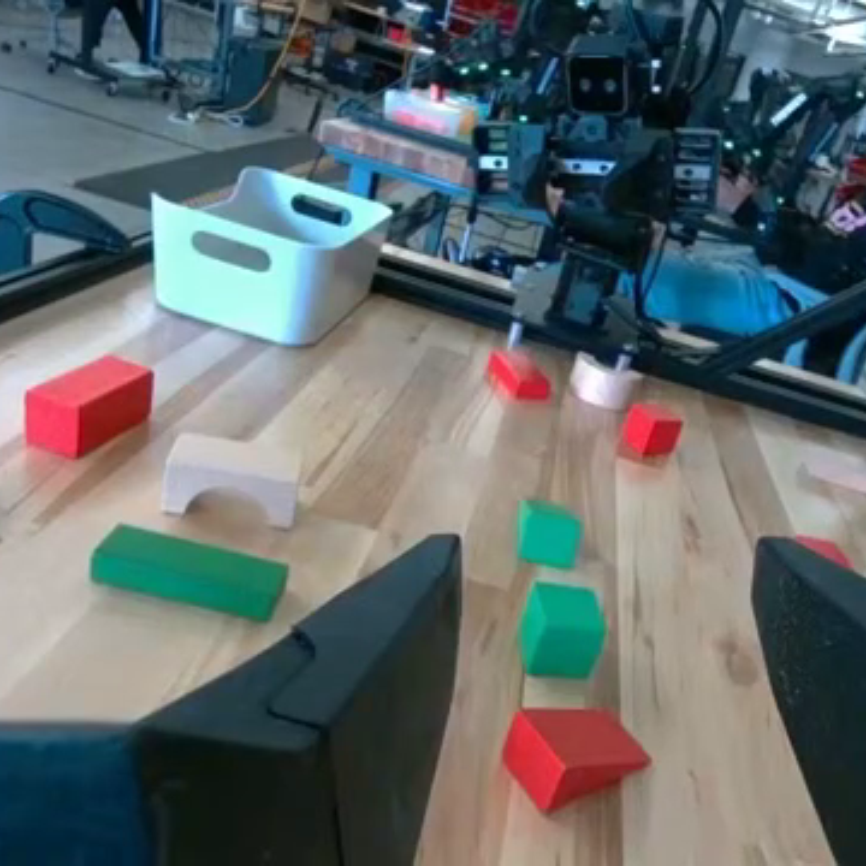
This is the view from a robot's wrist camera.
Can you tell which is nearer the fingertips, the red block at (x=90, y=405) or the green bar at (x=152, y=564)? The green bar.
How far away does the green cube at (x=564, y=621) sit from the point where this was shot, in centimetres? 34.6cm.
Left/right offset of the green cube at (x=564, y=621) with respect to the end effector, in centimetres? Left by 0.5cm.
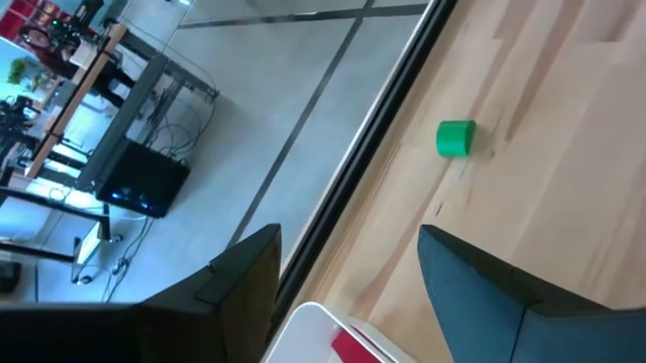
How far away does the small green round block sit from the point where this was shot, in centimetres? 32.7cm.
Left/right offset of the small green round block with respect to the end effector, in centimetres? Right by 12.1cm.
